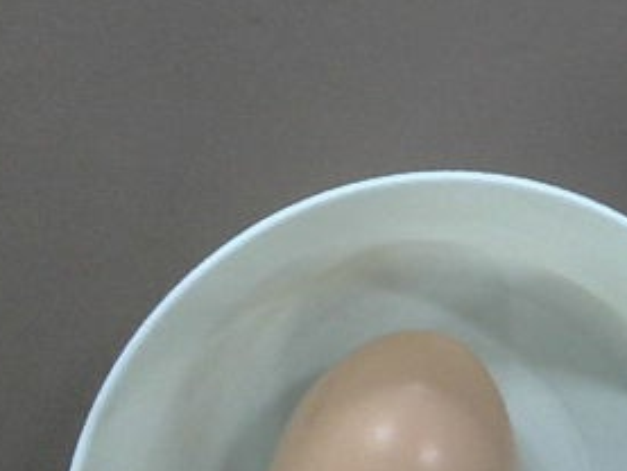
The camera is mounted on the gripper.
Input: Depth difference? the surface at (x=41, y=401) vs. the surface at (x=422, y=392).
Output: 4.5cm
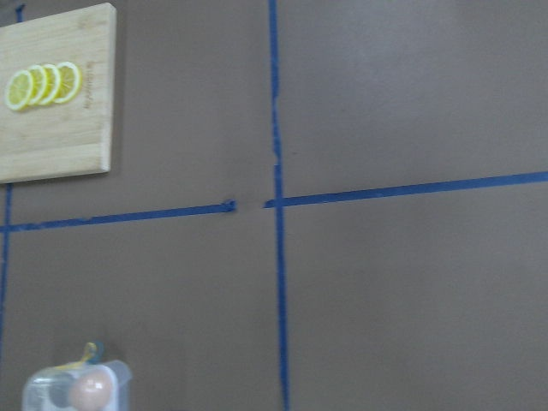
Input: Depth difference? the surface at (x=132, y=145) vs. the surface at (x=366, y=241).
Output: 9.1cm
